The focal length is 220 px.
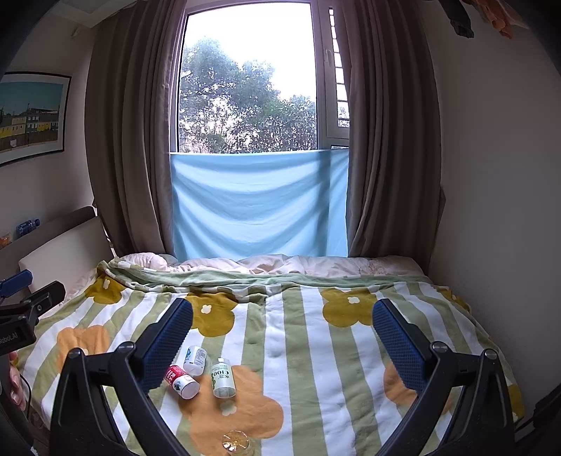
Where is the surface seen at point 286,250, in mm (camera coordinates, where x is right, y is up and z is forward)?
(37, -82, 1300)

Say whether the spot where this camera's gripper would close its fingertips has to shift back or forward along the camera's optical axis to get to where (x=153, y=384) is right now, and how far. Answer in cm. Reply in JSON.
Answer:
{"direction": "back", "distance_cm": 6.7}

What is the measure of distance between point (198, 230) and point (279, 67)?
1.044 meters

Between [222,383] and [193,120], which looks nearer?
[222,383]

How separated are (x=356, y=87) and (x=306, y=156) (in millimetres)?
480

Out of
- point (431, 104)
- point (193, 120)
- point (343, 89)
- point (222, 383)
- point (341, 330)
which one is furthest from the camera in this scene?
point (193, 120)

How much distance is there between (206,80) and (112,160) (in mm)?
719

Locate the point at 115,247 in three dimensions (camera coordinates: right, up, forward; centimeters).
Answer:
(-103.4, -6.5, 105.0)

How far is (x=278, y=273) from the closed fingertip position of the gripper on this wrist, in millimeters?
820

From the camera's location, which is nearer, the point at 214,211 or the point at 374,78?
the point at 374,78

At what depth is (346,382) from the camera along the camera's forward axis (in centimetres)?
47.2

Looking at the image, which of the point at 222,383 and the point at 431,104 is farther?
the point at 431,104

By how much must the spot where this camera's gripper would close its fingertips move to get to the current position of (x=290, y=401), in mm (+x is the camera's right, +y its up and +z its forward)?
(25, -382, 300)

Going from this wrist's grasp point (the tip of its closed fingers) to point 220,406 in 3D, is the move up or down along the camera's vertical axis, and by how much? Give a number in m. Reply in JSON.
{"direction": "down", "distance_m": 0.398}

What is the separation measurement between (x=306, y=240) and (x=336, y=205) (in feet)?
0.917

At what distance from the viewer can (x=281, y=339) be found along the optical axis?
629 millimetres

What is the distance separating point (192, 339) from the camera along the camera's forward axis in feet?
2.004

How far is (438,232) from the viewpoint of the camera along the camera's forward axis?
38.46 inches

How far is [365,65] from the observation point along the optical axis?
68.1cm

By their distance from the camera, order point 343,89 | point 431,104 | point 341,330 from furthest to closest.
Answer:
point 343,89 > point 431,104 > point 341,330

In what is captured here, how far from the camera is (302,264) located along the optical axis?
102.6 cm

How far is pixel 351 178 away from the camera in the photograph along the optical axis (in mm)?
1018

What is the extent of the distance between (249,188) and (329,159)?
476mm

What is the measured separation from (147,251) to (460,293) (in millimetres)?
1722

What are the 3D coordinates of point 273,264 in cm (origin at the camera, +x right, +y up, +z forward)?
(-3.4, -13.0, 101.2)

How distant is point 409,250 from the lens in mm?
1111

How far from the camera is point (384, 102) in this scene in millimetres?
736
